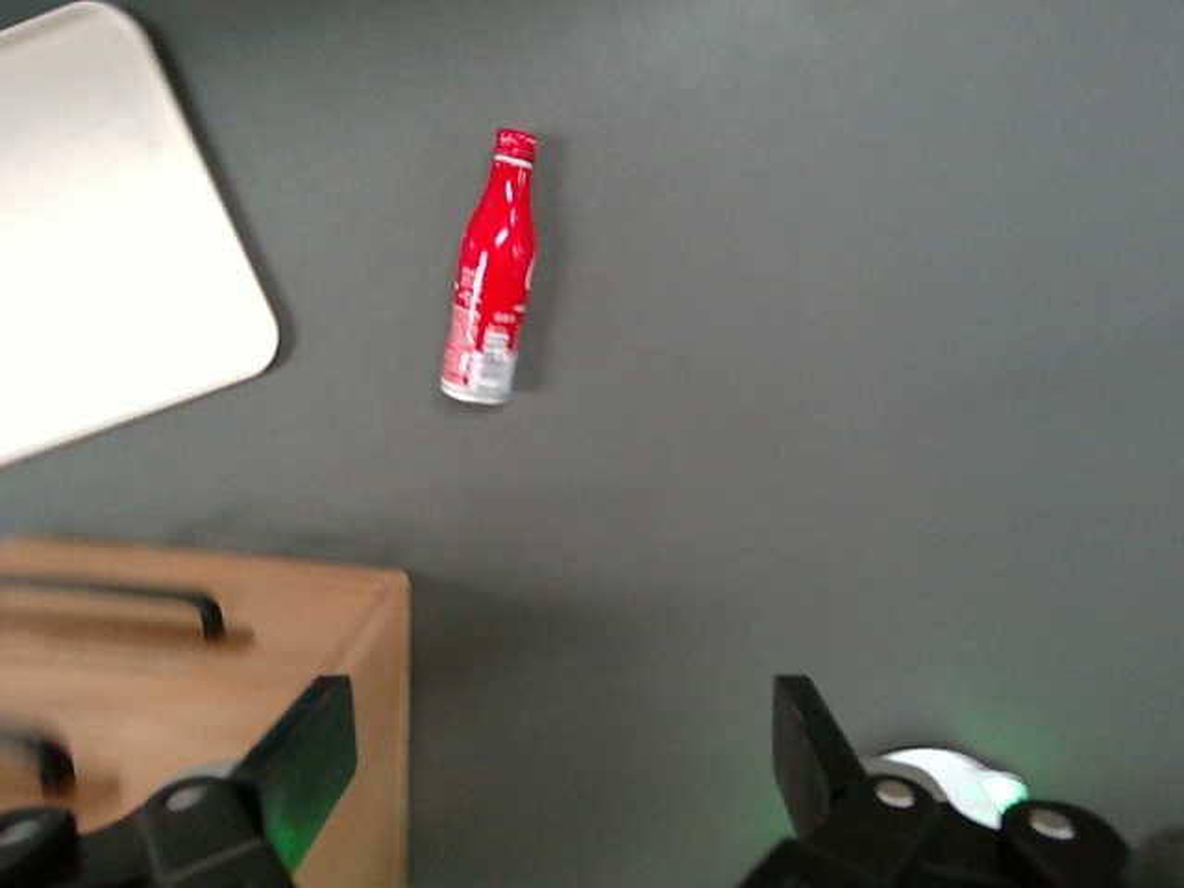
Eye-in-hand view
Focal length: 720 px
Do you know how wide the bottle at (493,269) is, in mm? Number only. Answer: 51
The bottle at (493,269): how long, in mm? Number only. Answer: 187
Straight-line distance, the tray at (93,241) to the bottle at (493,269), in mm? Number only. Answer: 299
